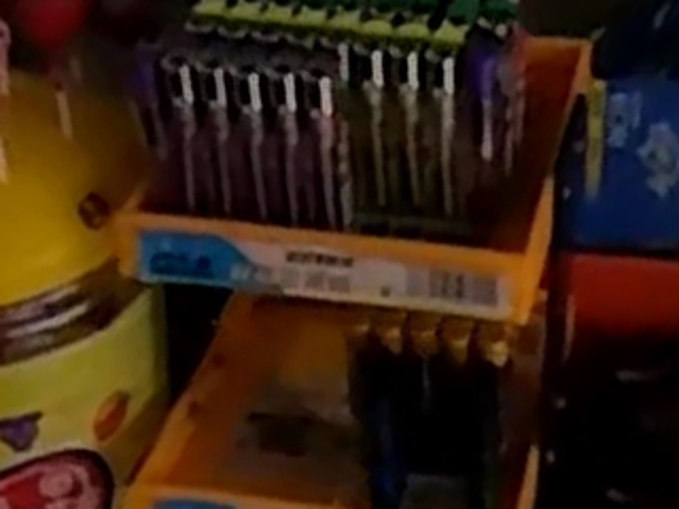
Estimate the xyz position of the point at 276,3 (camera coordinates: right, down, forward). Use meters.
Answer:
(-0.022, -0.089, 0.585)

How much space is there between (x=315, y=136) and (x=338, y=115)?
0.011m

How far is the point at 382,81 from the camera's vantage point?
56.5cm

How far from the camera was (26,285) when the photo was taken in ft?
2.080

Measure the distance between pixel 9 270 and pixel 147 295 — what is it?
0.213ft

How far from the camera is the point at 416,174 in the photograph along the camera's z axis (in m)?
0.583

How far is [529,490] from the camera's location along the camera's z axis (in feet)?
2.091

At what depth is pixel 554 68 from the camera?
25.94 inches

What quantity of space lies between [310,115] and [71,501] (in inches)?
8.76

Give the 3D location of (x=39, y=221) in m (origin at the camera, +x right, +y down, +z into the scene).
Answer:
(-0.113, -0.012, 0.628)

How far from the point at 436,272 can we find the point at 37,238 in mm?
157

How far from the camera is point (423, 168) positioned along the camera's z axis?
1.906ft

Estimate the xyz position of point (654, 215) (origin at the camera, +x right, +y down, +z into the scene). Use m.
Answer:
(0.136, -0.017, 0.708)

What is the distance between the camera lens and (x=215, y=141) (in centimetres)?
57.4

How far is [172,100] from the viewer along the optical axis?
568 millimetres

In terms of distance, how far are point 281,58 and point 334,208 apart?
0.061 m

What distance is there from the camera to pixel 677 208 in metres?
0.709
